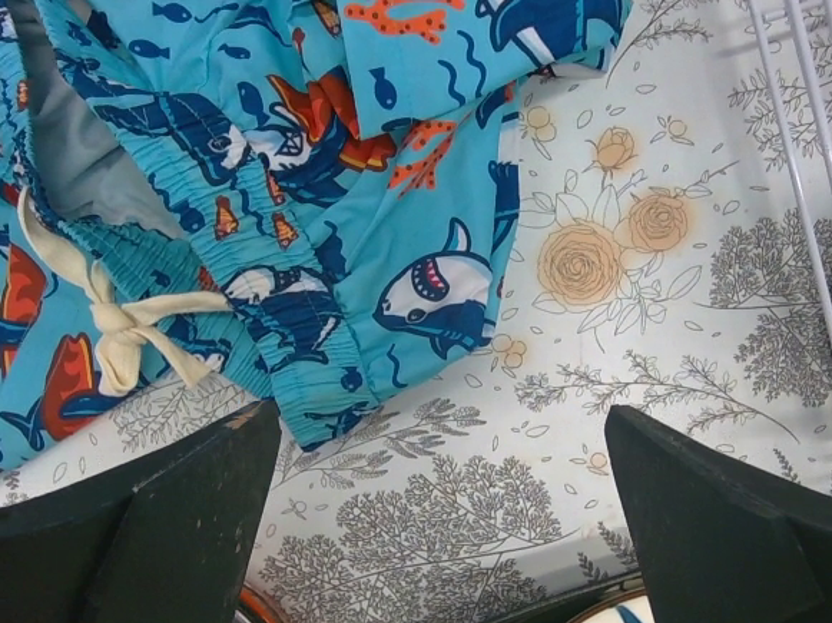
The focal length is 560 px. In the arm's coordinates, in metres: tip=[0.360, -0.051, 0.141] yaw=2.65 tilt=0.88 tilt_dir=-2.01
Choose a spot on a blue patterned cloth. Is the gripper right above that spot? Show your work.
Blue patterned cloth: pixel (320, 146)
Going straight down, the gripper lands at: (461, 387)
Error right in the picture: about -0.056 m
Error up in the picture: about 0.100 m
Picture right, in the arm's axes = (cos(yaw), sin(yaw)) = (cos(2.65), sin(2.65)) = (-0.882, 0.472)
Picture up, in the arm's axes = (-sin(yaw), cos(yaw)) = (-0.472, -0.882)
Move = error right * picture right + error up * picture up = -0.056 * (-0.882, 0.472) + 0.100 * (-0.472, -0.882) = (0.002, -0.115) m
Goal = tip + move = (0.360, -0.051) + (0.002, -0.115) = (0.362, -0.166) m
Length of the move = sqrt(0.002^2 + (-0.115)^2) = 0.115 m
Lined up (within 0.02 m)? 0.115 >= 0.02, so no
